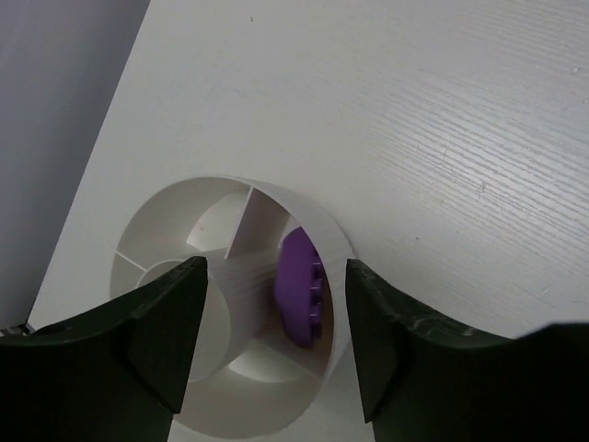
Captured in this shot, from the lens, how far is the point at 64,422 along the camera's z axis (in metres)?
0.062

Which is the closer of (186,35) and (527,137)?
(527,137)

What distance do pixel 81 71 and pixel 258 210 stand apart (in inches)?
11.03

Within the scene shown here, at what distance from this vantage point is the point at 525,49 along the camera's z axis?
22.1cm

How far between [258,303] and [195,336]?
6.3 centimetres

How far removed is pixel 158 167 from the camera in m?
0.328

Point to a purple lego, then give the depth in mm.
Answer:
(298, 296), 191 mm

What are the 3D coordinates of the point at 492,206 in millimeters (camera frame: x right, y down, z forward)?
(132, -11, 230)

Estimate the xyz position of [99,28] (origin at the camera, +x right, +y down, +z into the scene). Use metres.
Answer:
(-0.181, -0.190, 0.345)

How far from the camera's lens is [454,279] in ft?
0.787

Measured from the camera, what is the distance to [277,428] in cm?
18.8

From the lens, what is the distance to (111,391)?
7.2 centimetres

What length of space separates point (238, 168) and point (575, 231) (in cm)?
23.4

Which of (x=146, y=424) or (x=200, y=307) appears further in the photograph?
(x=200, y=307)

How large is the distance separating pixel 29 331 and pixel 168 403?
1.377ft

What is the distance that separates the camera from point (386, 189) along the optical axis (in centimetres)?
25.4

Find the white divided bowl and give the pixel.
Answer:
(335,238)

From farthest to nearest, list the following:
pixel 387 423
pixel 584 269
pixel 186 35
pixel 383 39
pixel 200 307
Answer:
pixel 186 35 > pixel 383 39 > pixel 584 269 > pixel 200 307 > pixel 387 423

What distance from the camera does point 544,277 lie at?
0.221m
